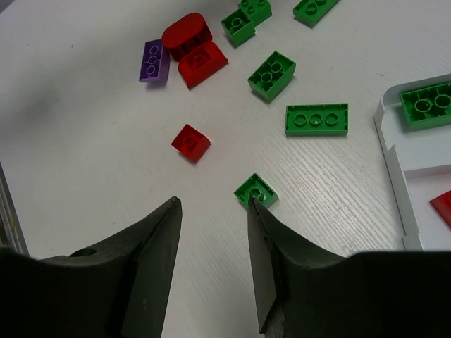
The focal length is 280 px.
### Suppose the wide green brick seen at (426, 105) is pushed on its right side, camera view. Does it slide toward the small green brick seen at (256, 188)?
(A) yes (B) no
(A)

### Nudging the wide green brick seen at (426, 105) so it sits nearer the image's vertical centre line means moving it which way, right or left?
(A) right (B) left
(B)

